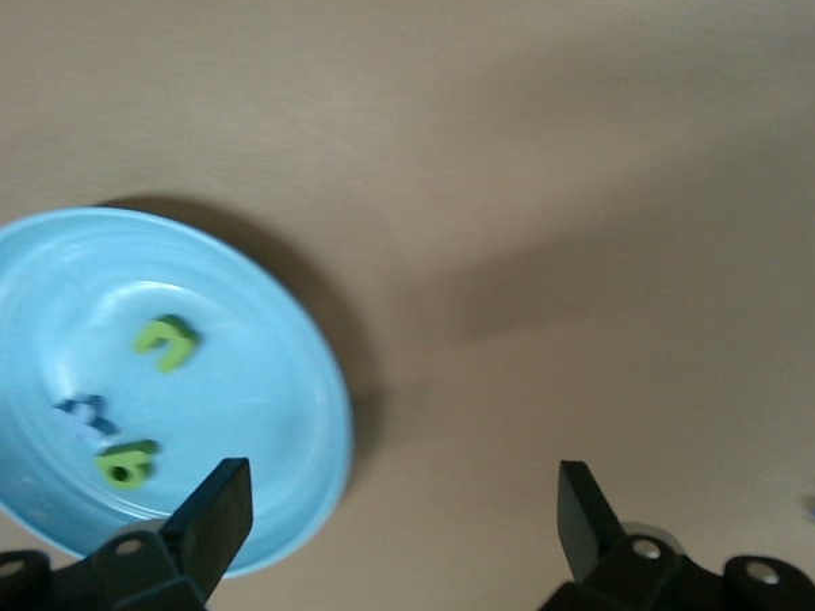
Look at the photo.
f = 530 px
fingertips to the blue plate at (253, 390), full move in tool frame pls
Looks like 3.2 inches left, 0.2 inches up and 3.9 inches forward.

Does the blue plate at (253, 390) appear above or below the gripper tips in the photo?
The blue plate at (253, 390) appears above the gripper tips in the photo.

